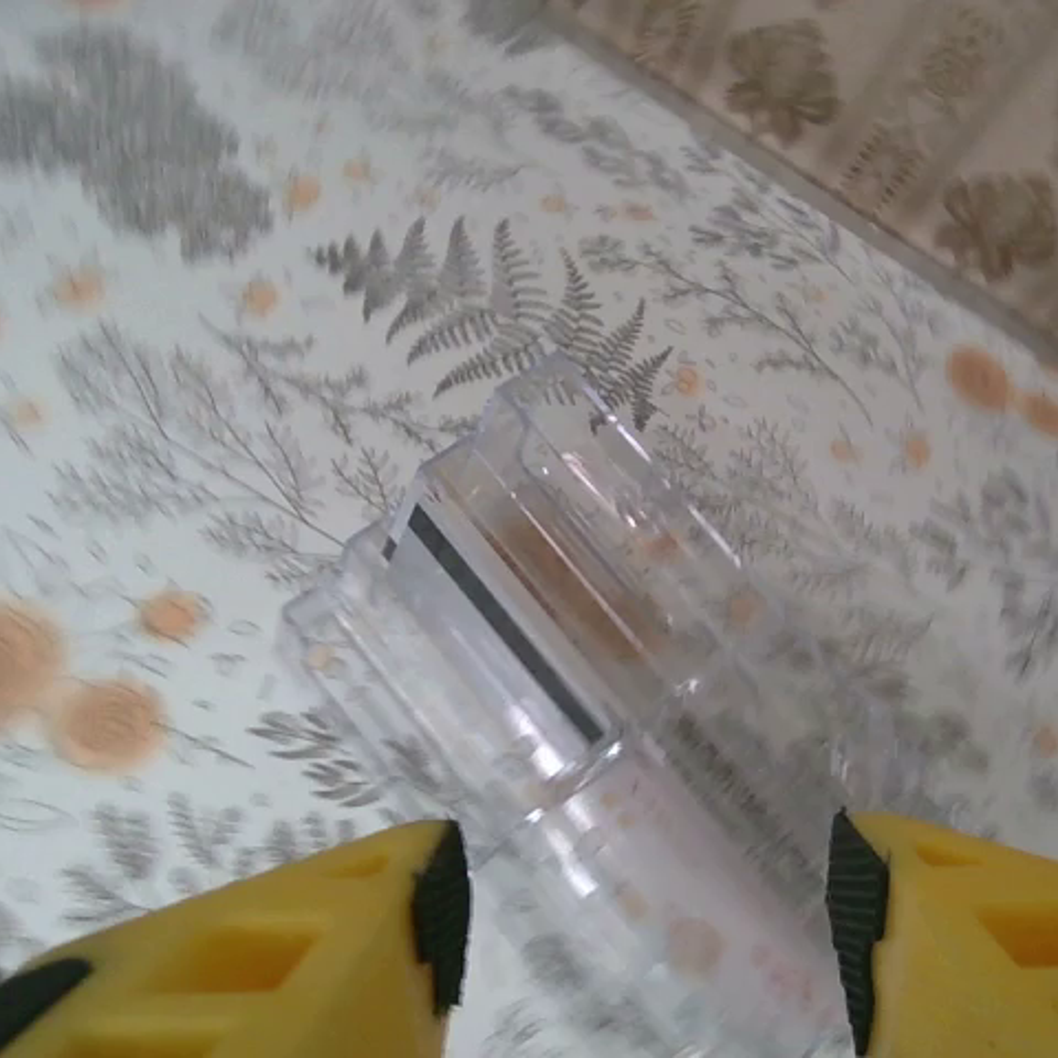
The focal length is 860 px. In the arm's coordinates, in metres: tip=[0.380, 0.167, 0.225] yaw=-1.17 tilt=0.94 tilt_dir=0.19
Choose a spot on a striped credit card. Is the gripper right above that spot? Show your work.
Striped credit card: at (505, 631)
Spot straight below the gripper: (465, 931)
Gap right in the picture ≈ -0.001 m
Gap up in the picture ≈ 0.077 m
Picture right, in the arm's axes = (cos(yaw), sin(yaw)) = (cos(-1.17), sin(-1.17)) = (0.390, -0.921)
Picture up, in the arm's axes = (-sin(yaw), cos(yaw)) = (0.921, 0.390)
Move = gap right * picture right + gap up * picture up = -0.001 * (0.390, -0.921) + 0.077 * (0.921, 0.390) = (0.071, 0.031) m
Goal = tip + move = (0.380, 0.167) + (0.071, 0.031) = (0.451, 0.198) m
Length of the move = sqrt(0.071^2 + 0.031^2) = 0.077 m
Lined up (within 0.02 m)? 0.077 >= 0.02, so no
